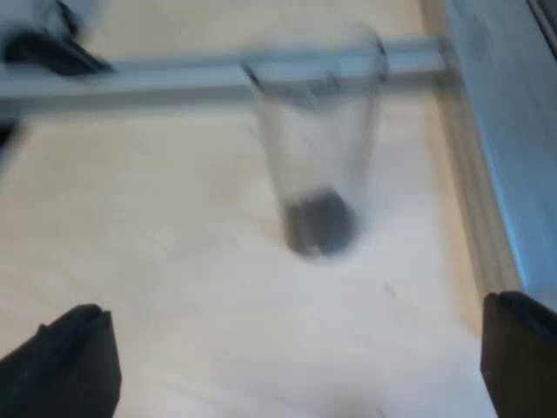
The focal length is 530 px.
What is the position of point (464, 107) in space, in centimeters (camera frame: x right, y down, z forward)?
(8.4, -5.4, 24.9)

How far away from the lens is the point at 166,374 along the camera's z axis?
22.1 cm

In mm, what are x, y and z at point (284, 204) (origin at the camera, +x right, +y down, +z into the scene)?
(-1, -8, 243)

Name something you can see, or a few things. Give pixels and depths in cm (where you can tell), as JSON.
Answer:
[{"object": "tabletop", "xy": [157, 261], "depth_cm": 26.1}, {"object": "measuring glass", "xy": [318, 149]}]

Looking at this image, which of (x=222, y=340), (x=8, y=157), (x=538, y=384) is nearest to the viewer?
(x=538, y=384)

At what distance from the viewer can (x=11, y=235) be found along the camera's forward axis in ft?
0.918

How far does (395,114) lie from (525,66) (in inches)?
3.10

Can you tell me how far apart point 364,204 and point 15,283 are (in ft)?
0.583

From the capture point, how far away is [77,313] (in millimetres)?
109

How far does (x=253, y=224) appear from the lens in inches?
10.72

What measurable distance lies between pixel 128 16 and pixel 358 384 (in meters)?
0.348

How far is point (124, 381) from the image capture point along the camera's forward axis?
22.1 centimetres

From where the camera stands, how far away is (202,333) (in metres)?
0.233

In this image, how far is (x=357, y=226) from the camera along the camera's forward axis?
0.265 metres

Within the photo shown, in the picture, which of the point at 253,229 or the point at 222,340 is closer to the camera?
the point at 222,340

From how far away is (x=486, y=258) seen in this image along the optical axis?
22.1 cm

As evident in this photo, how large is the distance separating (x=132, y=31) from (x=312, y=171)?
26.0 centimetres

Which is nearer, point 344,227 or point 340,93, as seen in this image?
point 340,93
